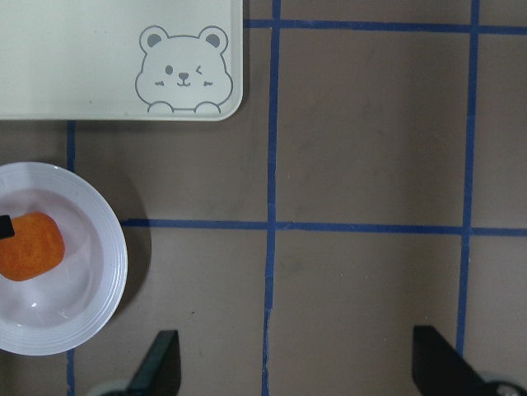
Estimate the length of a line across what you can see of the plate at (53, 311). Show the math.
True span: about 21.2 cm
Edge pixels: (63, 169), (63, 351)
Apparent span = 351 - 169 = 182 px
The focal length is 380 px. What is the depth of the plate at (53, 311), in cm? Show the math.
Depth = focal length * true span / apparent span = 380 * 21.2 / 182 = 44.3 cm
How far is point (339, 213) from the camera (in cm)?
46.5
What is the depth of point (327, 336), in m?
0.474
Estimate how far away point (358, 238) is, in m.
0.466
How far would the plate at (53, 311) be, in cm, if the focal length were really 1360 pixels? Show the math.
Depth = focal length * true span / apparent span = 1360 * 21.2 / 182 = 158.4 cm
